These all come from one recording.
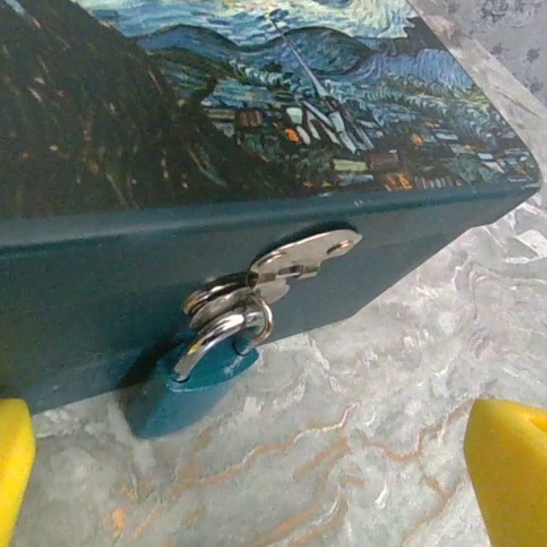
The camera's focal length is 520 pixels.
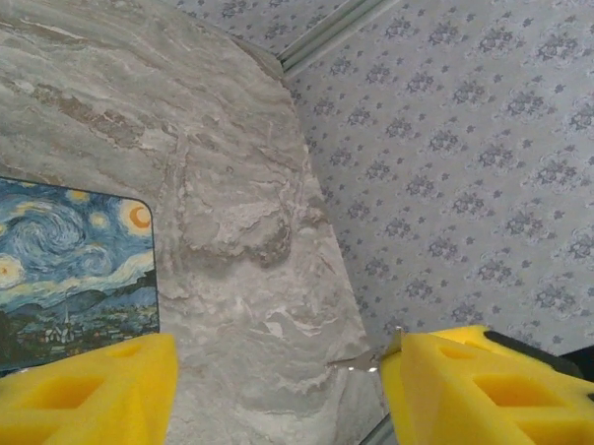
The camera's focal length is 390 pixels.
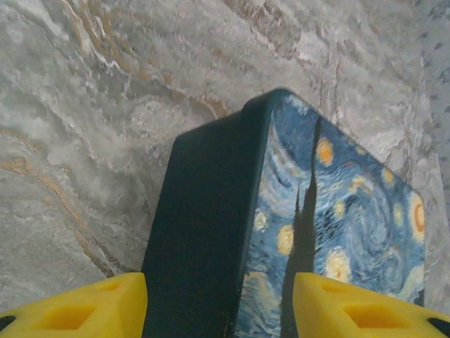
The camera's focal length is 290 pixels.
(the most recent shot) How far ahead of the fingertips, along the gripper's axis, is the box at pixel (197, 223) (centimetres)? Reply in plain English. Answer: That'd be 3.3cm.
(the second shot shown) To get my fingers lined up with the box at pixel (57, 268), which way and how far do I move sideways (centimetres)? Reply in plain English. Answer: Probably 16.6cm to the left.
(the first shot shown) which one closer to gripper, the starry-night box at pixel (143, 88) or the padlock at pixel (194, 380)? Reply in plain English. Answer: Go with the padlock.
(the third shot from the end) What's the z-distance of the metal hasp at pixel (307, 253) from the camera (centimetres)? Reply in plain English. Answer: 8.8cm.
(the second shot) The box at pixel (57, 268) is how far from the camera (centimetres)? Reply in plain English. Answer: Around 27.7cm.
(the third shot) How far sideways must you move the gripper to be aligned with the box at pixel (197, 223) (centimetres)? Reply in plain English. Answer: Maybe 0.9cm to the left.
